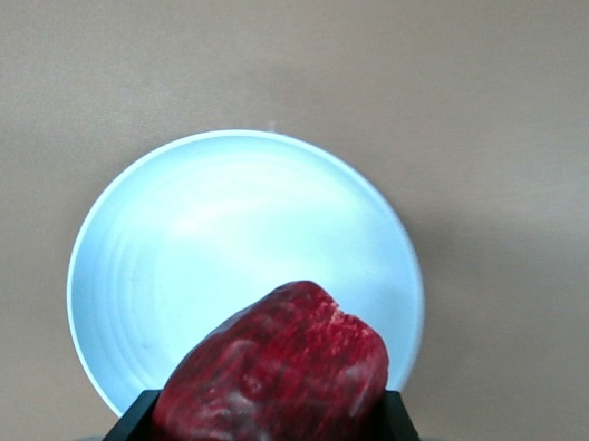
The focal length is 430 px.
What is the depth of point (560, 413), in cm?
27.7
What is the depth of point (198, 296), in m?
0.26
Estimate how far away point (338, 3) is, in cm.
23.7
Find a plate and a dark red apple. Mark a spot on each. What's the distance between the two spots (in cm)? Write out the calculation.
Plate: at (220, 217), depth ≈ 25.2 cm
Dark red apple: at (262, 418), depth ≈ 11.1 cm
Offset across the image ≈ 7.4 cm
Depth offset = 25.2 - 11.1 = 14.1 cm
Total distance = sqrt(offset across the image^2 + depth offset^2) = sqrt(7.4^2 + 14.1^2) = 15.9 cm
